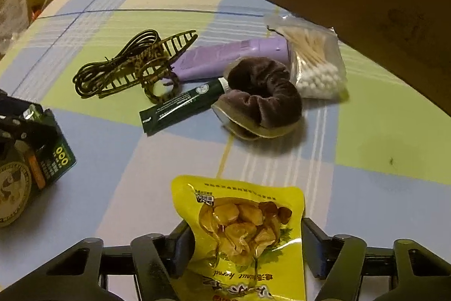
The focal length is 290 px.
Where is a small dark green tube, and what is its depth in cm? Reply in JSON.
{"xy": [196, 100], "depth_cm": 21.0}
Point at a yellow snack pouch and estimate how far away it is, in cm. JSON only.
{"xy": [245, 226], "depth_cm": 13.0}
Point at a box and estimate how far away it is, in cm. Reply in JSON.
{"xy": [424, 21], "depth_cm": 17.0}
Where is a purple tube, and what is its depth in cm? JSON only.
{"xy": [201, 63], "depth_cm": 22.8}
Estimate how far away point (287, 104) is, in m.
0.18
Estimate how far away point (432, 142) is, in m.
0.19
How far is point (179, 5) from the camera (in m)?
0.31
